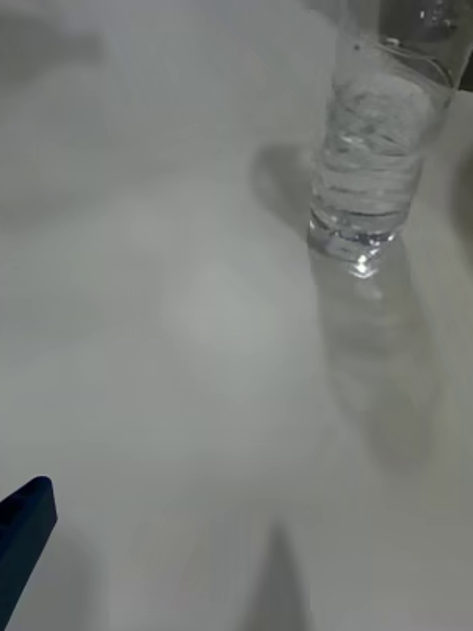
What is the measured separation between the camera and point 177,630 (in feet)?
0.897

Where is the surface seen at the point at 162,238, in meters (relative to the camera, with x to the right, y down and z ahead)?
(-0.046, -0.048, 0.388)

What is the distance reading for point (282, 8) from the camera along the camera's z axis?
52.3cm

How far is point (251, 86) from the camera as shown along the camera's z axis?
1.535 feet

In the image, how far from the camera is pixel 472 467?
31.9 centimetres

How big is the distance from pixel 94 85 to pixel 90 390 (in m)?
0.247

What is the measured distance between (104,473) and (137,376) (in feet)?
0.180

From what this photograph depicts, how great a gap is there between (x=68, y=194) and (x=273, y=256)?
13.8cm

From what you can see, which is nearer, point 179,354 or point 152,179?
point 179,354

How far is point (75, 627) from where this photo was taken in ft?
0.896

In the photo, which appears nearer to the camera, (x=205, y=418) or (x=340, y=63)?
(x=340, y=63)

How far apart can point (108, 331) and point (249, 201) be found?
129mm

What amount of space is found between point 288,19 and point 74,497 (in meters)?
0.418

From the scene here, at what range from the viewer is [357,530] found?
300 millimetres

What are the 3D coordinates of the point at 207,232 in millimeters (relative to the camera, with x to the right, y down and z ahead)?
(-18, -52, 392)

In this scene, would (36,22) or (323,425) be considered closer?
(323,425)

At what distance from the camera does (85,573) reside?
11.20 inches

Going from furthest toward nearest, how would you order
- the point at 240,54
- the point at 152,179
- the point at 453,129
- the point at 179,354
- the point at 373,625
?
the point at 240,54 → the point at 453,129 → the point at 152,179 → the point at 179,354 → the point at 373,625

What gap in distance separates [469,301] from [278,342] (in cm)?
12.4

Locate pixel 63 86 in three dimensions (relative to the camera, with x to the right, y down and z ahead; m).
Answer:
(-0.126, -0.167, 0.457)

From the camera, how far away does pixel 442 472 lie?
1.038ft

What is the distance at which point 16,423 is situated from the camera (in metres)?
0.321

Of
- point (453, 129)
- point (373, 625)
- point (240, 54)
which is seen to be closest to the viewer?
point (373, 625)
